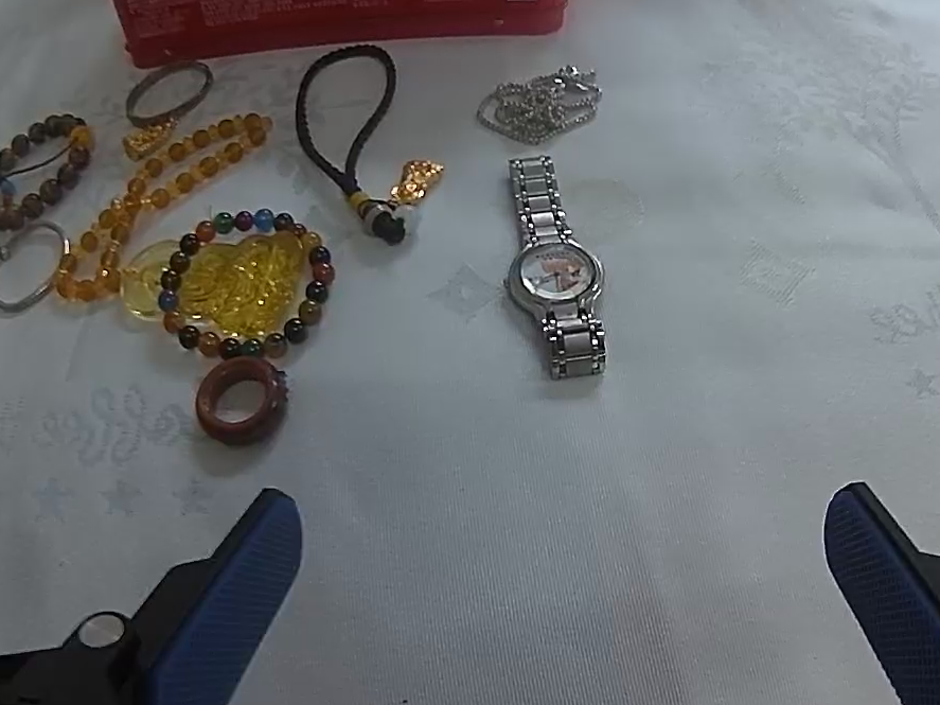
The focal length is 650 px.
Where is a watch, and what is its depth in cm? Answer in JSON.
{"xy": [553, 278], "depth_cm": 21.0}
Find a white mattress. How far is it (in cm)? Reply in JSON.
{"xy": [565, 670], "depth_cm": 14.3}
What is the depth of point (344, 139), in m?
0.256
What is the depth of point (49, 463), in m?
0.160
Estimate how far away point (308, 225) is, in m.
0.226
